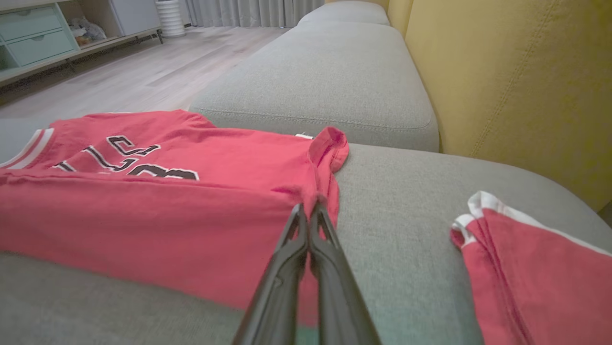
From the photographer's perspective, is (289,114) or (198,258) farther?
(289,114)

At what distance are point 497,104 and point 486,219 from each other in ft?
1.015

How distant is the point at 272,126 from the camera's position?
468 mm

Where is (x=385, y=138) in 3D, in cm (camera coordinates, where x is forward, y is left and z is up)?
(43.7, -14.7, 9.8)

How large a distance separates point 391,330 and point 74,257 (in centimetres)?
22.7

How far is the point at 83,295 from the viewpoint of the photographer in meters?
0.155

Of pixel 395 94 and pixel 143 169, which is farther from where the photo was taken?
pixel 395 94

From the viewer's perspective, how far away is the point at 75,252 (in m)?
0.165

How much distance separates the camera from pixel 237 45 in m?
2.284

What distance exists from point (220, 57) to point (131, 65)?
2.366 feet

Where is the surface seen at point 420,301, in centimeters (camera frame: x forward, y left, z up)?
(15.8, -7.7, -7.4)

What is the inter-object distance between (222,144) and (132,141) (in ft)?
0.373

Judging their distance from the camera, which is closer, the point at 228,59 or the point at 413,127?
the point at 413,127

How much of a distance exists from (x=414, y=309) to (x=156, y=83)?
193.9cm

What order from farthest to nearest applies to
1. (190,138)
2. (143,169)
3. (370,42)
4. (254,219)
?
1. (370,42)
2. (190,138)
3. (143,169)
4. (254,219)

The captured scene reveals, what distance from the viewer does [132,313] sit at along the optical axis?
0.486 ft

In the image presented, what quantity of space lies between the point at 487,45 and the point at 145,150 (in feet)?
1.695

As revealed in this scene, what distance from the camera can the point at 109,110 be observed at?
1267 mm

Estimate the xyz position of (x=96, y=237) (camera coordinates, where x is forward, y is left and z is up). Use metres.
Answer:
(0.160, 0.146, -0.032)

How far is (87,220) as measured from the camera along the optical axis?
159 mm

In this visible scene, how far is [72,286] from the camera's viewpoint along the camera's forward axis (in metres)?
0.159

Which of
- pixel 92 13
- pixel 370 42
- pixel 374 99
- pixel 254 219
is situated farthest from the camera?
pixel 92 13

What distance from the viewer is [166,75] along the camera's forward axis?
65.69 inches
